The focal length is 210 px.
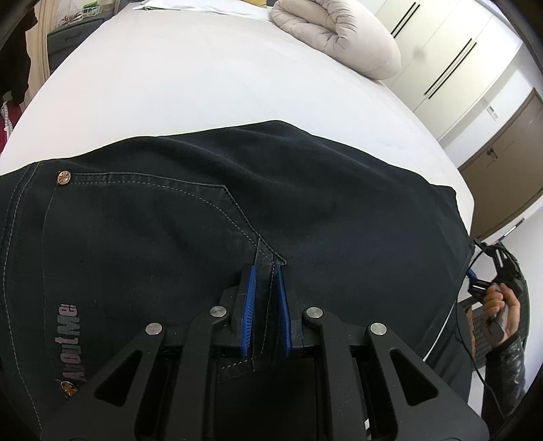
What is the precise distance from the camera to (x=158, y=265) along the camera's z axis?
11.3 centimetres

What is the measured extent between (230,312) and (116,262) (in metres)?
0.076

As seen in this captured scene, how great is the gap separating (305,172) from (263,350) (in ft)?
0.478

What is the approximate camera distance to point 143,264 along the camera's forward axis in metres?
0.108

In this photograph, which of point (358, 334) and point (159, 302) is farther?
point (159, 302)

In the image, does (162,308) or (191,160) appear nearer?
(162,308)

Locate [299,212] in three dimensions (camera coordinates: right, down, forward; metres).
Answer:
(0.024, -0.008, 0.164)

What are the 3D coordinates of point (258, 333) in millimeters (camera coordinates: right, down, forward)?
(-6, 66, 114)

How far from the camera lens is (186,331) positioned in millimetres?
74

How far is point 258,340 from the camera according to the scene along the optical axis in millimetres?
112

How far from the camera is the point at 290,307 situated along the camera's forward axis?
0.295 feet

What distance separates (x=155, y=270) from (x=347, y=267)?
0.461 feet

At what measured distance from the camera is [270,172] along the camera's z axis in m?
0.172

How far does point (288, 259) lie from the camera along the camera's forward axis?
145 mm

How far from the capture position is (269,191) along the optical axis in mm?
157

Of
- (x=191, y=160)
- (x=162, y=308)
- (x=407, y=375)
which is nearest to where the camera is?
(x=407, y=375)

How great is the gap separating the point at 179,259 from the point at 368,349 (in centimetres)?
11.1

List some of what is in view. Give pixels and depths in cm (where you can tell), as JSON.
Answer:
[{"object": "bed", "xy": [204, 75]}, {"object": "pants", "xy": [238, 210], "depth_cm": 14.7}]
